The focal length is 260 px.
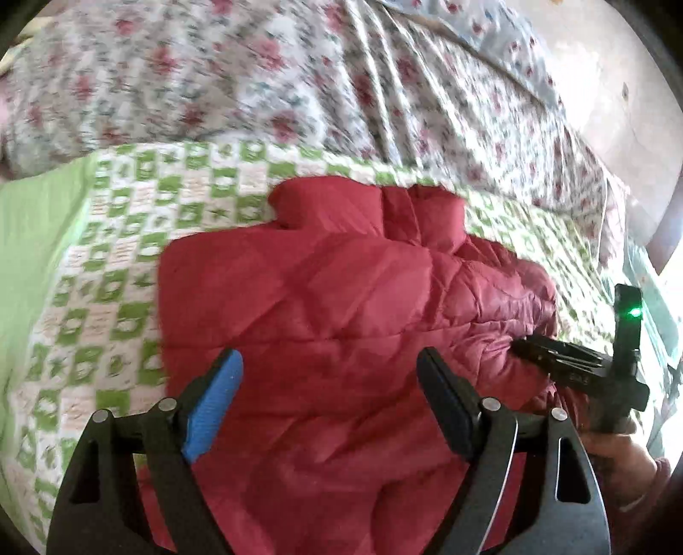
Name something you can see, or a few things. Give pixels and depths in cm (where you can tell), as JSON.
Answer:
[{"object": "red quilted jacket", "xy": [325, 299]}, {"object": "green-and-white checked quilt", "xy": [128, 239], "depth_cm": 25.2}]

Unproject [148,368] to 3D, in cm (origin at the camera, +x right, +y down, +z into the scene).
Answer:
(-15.4, 7.6, 17.6)

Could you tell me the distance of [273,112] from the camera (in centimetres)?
29.5

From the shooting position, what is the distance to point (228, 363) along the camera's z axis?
0.331 ft

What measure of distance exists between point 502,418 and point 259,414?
0.431 ft

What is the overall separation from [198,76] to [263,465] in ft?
1.337

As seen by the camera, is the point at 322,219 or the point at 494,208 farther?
the point at 494,208

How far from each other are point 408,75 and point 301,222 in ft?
0.950

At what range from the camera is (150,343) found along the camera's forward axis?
19.1cm

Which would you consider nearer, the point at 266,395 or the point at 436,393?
the point at 436,393

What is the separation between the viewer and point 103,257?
230 millimetres

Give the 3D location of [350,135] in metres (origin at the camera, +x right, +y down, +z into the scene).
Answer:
(0.032, -0.212, 0.349)

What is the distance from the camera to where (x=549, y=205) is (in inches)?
20.59

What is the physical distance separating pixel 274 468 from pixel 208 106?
39.2 cm

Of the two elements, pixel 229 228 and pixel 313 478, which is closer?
pixel 313 478

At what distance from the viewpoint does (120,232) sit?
0.841 ft

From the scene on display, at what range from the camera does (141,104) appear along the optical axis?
0.233 meters

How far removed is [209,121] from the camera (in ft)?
0.930
